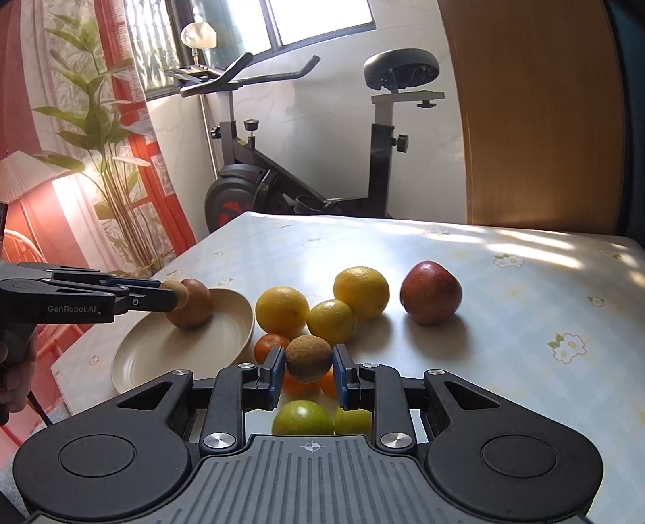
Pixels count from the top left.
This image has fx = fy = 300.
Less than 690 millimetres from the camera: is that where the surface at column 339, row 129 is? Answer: No.
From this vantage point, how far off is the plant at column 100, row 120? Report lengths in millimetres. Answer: 629 millimetres.
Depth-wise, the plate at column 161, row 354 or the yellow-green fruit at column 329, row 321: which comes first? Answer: The yellow-green fruit.
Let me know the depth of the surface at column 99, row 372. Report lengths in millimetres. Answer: 343 millimetres.
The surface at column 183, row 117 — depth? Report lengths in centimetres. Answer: 119.5 centimetres.
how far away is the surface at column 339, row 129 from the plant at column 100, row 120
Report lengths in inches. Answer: 34.7 inches.
